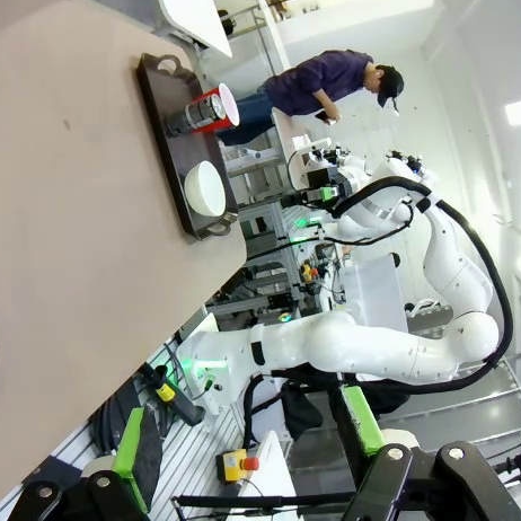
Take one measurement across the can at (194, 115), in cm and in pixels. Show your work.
Physical size ≈ 12.9 cm
Endpoints: (166, 128), (222, 103)
Size in the image = √((222 - 166)² + (128 - 103)²) = 61 px
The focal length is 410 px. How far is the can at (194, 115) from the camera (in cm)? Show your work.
Depth = focal length × physical size / size in the image = 410 × 12.9 / 61 = 86.7 cm
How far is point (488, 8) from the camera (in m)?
2.44
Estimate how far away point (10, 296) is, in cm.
43.2
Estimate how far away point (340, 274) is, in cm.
217.1
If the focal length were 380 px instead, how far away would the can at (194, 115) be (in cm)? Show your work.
Depth = focal length × physical size / size in the image = 380 × 12.9 / 61 = 80.4 cm
